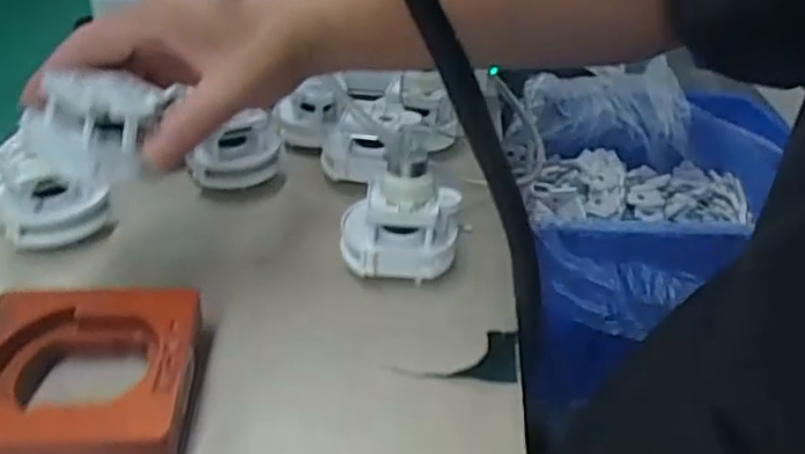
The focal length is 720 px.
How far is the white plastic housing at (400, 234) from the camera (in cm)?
43.3
